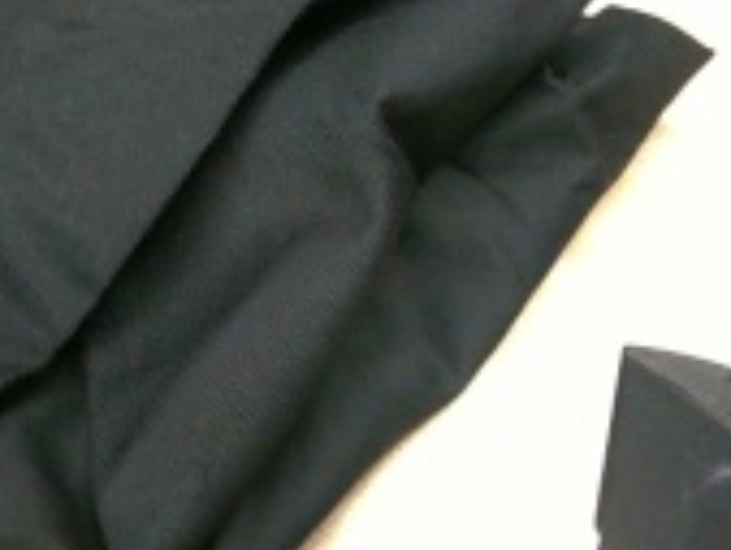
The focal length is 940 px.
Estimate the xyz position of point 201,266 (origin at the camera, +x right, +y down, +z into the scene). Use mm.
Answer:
(-29, -2, 164)

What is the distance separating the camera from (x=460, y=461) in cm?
17.2

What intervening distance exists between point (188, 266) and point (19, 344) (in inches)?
1.28

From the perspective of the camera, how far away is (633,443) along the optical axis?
9.6 centimetres

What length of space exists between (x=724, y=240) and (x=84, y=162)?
130 millimetres

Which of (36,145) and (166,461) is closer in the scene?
(166,461)

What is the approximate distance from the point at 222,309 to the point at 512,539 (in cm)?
6.3

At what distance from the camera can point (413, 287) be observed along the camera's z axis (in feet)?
0.596

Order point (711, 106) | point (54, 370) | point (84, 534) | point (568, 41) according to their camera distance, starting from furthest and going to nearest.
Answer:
point (711, 106) > point (568, 41) > point (54, 370) > point (84, 534)

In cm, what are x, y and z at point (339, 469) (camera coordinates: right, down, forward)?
(-0.5, 3.3, 16.0)

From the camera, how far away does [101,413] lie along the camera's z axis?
0.491 feet

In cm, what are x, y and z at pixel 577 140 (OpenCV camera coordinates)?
(3.9, -2.5, 19.1)

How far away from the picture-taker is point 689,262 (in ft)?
0.671

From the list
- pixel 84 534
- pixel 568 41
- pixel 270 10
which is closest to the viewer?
pixel 84 534

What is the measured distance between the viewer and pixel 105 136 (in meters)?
0.168

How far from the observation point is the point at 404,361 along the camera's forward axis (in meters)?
0.175

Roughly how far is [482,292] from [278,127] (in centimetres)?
4.9

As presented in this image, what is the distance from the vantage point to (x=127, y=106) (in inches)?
6.72

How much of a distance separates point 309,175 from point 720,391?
0.093 meters

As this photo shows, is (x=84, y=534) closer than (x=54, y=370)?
Yes

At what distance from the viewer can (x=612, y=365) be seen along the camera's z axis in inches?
7.38

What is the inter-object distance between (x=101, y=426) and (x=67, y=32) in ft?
0.262

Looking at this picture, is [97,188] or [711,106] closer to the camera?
[97,188]
